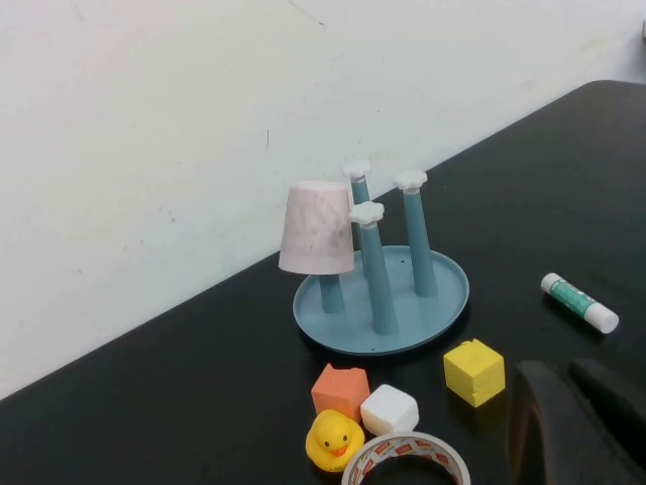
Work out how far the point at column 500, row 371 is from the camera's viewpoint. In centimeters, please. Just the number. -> 51.3
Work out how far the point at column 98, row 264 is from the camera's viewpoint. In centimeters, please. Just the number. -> 70.2
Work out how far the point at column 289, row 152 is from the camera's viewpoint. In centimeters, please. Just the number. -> 80.6
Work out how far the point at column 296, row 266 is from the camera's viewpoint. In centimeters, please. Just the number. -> 60.3
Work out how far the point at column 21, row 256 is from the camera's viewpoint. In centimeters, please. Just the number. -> 65.1
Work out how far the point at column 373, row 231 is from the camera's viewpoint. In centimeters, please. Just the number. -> 56.5
